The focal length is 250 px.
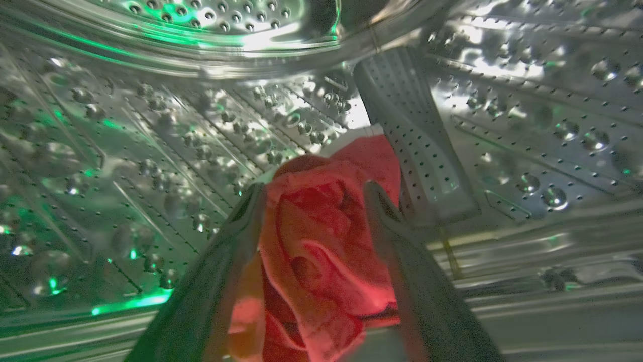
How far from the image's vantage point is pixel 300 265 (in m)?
0.108

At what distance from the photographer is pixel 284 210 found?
0.380 ft

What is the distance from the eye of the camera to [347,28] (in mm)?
265

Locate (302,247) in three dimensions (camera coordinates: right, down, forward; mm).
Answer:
(-8, 32, 107)

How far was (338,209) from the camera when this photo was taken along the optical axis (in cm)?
12.1

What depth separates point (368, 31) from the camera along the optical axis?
266mm

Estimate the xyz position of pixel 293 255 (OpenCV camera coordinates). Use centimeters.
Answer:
(-1.2, 3.5, 10.8)

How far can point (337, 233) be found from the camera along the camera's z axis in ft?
0.375

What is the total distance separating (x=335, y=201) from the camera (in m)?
0.123

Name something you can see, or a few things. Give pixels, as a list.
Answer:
- raised drum paddle (412, 140)

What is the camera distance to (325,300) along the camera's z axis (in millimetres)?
110
